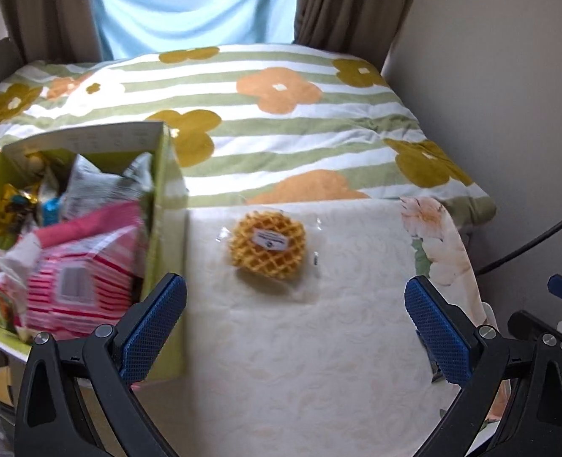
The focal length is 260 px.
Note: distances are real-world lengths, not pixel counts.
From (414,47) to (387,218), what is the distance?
104.9cm

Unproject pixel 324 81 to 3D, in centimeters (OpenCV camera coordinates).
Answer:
(15.9, -55.4, 86.0)

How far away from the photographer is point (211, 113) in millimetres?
712

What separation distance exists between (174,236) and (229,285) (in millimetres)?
89

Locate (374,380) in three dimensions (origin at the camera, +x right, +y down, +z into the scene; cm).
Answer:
(10.4, 18.0, 25.1)

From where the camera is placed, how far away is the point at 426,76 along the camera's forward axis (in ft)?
2.798

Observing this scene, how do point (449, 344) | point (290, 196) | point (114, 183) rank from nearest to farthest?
1. point (449, 344)
2. point (114, 183)
3. point (290, 196)

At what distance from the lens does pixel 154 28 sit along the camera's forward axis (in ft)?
3.139

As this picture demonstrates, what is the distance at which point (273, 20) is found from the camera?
41.90 inches

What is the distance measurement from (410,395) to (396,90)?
1304 millimetres

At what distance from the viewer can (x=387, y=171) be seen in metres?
0.595

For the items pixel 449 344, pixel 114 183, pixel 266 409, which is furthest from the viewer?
pixel 266 409

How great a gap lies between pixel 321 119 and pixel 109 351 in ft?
2.656

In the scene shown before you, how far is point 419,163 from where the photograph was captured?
24.20 inches

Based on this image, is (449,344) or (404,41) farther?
(404,41)

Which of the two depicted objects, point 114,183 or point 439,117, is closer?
point 114,183

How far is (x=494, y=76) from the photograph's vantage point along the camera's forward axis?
518 mm

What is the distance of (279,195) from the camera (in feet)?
1.786

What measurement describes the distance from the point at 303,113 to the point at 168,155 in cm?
62.9

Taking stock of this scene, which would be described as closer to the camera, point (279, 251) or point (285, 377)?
point (285, 377)

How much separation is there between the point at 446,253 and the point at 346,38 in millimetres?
1262

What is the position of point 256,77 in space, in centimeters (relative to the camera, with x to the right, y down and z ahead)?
(-9.5, -54.1, 82.0)

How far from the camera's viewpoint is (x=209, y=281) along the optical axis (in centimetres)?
29.3
